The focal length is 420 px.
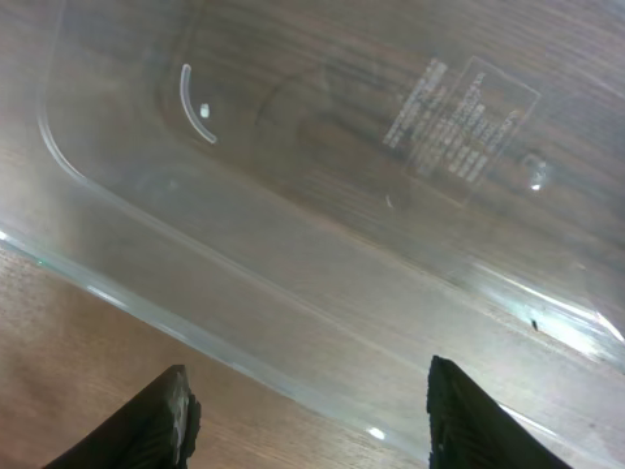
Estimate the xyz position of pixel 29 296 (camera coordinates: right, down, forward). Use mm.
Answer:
(-145, 32, 208)

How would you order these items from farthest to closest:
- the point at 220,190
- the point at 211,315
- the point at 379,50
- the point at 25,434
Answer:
the point at 25,434 > the point at 211,315 > the point at 220,190 > the point at 379,50

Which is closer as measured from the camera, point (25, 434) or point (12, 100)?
point (12, 100)

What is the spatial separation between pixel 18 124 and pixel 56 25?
4.7cm

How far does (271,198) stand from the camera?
181 mm

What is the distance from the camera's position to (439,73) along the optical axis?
160mm

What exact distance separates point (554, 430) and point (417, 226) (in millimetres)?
126

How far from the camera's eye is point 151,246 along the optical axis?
19.3cm

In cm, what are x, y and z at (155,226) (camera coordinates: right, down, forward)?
(-7.2, -0.4, 18.9)

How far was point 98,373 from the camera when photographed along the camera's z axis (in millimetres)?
221

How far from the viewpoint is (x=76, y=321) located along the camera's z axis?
0.211 meters

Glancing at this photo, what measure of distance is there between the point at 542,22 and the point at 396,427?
18.9 cm

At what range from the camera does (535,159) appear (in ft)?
0.551

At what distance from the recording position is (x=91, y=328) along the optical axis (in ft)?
0.693

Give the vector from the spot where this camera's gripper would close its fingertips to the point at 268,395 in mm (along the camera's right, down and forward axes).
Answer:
(-18, 48, 121)

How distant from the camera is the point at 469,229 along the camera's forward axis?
0.179m

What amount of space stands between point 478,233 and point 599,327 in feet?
0.231

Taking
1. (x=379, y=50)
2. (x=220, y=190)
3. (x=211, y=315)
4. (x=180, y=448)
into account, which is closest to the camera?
(x=180, y=448)

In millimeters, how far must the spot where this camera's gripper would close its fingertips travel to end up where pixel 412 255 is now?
105

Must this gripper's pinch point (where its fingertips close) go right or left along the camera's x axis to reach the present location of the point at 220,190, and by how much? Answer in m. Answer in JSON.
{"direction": "left", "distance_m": 0.035}

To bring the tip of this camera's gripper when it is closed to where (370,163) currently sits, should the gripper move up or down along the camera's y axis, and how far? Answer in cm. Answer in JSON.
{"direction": "up", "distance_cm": 6.3}

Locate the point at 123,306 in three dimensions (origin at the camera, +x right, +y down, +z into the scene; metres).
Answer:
(-0.094, 0.036, 0.205)

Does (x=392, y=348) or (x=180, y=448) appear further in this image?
(x=392, y=348)

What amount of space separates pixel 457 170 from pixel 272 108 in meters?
0.078

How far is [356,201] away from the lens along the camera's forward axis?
179mm

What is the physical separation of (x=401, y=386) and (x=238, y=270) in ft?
0.319

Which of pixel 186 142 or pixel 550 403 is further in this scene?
pixel 550 403
